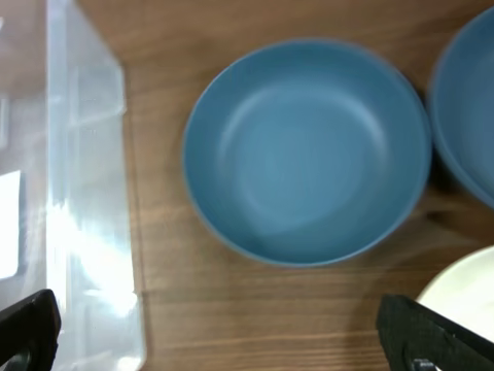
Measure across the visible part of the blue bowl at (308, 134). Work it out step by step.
Physical size ~ 20.2 cm
Edges: (183, 153), (429, 153)
Size in the image = 429 - 183 = 246 px
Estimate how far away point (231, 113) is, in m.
0.336
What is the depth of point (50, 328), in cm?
9.0
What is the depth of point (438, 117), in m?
0.266
